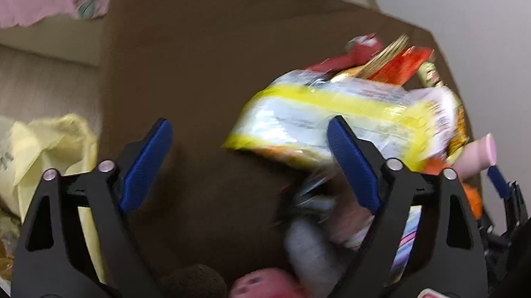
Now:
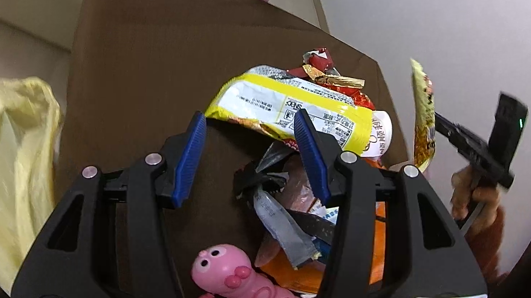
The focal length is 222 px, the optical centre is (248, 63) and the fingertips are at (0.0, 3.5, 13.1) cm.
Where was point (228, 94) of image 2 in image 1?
[261, 117]
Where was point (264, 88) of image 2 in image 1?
[301, 102]
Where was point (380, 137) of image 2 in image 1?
[443, 125]
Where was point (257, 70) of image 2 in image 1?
[289, 78]
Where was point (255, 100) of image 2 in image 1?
[292, 119]
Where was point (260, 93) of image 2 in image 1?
[297, 110]
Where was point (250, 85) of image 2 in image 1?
[284, 101]
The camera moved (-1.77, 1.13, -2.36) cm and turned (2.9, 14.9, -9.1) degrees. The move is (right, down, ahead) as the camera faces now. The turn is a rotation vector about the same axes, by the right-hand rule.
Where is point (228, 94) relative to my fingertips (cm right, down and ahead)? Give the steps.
In image 1: (261, 117)
Lens distortion: small
Without the rotation = (261, 117) rotated by (-2.9, -14.9, 9.1) degrees = (193, 127)
Shift in x = 193 - 228 = -35 px
Pixels from centre = 193 - 248 = -55 px
Depth = (focal length · move right - pixels from centre · move ahead) / shift = (222 · (-1.77) - (-55) · (-2.36)) / (-35) = (-392.94 - 129.8) / (-35) = -522.74 / (-35) = 14.9 cm
Right of the camera = (x - centre x) · depth / focal length = (228 - 248) · 14.9 / 222 = -1.3 cm
Down from the camera = (y - centre y) · depth / focal length = (94 - 63) · 14.9 / 222 = 2.1 cm
From the fingertips = (right, down, depth) - fingertips = (-1.3, 2.1, 14.9) - (0.0, 3.5, 13.1) = (-1.3, -1.4, 1.8) cm
Between the fingers? no
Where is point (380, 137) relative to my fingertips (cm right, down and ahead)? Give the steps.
In image 1: (443, 125)
Lens distortion: too large to triangulate
Depth by eye ≈ 15.7 cm
Right of the camera ≈ 11.2 cm
Down from the camera ≈ 6.3 cm
From the fingertips = (right, down, depth) - fingertips = (11.2, 6.3, 15.7) - (0.0, 3.5, 13.1) = (11.2, 2.8, 2.6) cm
Between the fingers? no
